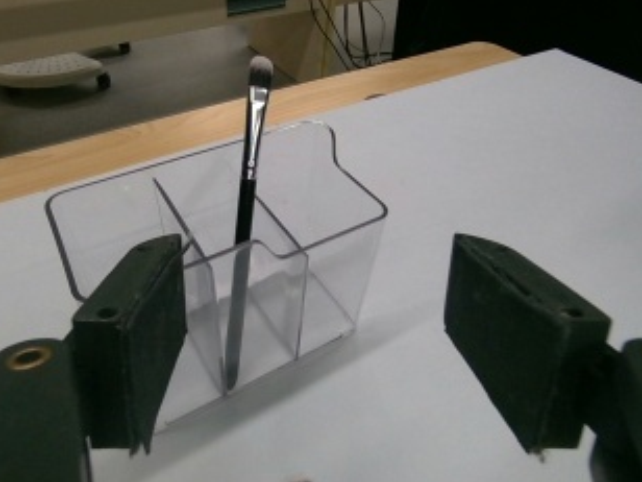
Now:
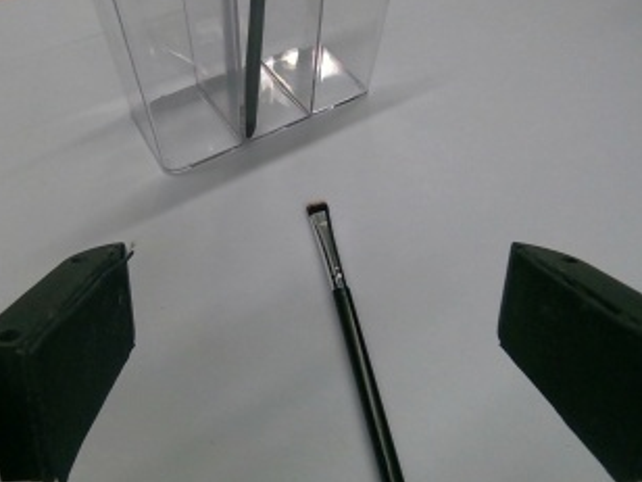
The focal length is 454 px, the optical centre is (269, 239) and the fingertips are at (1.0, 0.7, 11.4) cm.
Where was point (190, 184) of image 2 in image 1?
[166, 447]
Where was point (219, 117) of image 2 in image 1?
[201, 362]
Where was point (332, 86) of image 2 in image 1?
[320, 322]
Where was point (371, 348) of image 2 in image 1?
out of view
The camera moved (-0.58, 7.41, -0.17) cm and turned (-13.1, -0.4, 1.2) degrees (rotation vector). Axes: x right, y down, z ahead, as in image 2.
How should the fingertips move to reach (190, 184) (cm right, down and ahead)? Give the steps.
Match in image 1: (166, 447)
Lens distortion: small
With the camera's turn undone = (166, 447) rotated by (13.1, 0.4, -1.2) degrees = (180, 333)
Disparity in y = 333 - 184 = 149 px
Pixels from centre = 333 - 239 = 94 px
Depth = (focal length · move down - pixels from centre · move ahead) / disparity = (454 · 7.41 - 94 · (-0.17)) / 149 = (3364.14 - (-15.98)) / 149 = 3380.12 / 149 = 22.7 cm
Right of the camera = (x - centre x) · depth / focal length = (190 - 269) · 22.7 / 454 = -3.9 cm
Down from the camera = (y - centre y) · depth / focal length = (184 - 239) · 22.7 / 454 = -2.8 cm
Offset = (right, down, depth) - fingertips = (-3.9, -2.8, 22.7) - (1.0, 0.7, 11.4) = (-4.9, -3.5, 11.3) cm
Would closing now pinch that exact spot? no
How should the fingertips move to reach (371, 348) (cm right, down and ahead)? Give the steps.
Match in image 1: out of view, so can't triangulate
Estimated depth ≈ 17.9 cm
Right of the camera = (x - centre x) · depth / focal length = (371 - 269) · 17.9 / 454 = 4.0 cm
Down from the camera = (y - centre y) · depth / focal length = (348 - 239) · 17.9 / 454 = 4.3 cm
Offset = (right, down, depth) - fingertips = (4.0, 4.3, 17.9) - (1.0, 0.7, 11.4) = (3.0, 3.6, 6.5) cm
Would closing now pinch that exact spot? no
